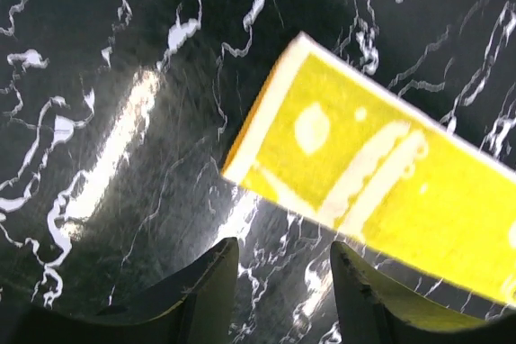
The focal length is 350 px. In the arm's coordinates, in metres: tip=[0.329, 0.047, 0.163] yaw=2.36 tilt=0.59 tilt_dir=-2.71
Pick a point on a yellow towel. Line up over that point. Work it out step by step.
Yellow towel: at (328, 146)
Spot straight below the gripper: (246, 172)
Error right in the picture: about 0.069 m
Error up in the picture: about 0.017 m
Picture right, in the arm's axes = (cos(yaw), sin(yaw)) = (cos(2.36), sin(2.36)) = (-0.710, 0.704)
Picture up, in the arm's axes = (-sin(yaw), cos(yaw)) = (-0.704, -0.710)
Move = error right * picture right + error up * picture up = 0.069 * (-0.710, 0.704) + 0.017 * (-0.704, -0.710) = (-0.061, 0.037) m
New position = tip + move = (0.329, 0.047) + (-0.061, 0.037) = (0.268, 0.084) m
Distance to move = sqrt((-0.061)^2 + 0.037^2) = 0.071 m
Lined up already (within 0.02 m)? 0.071 >= 0.02, so no
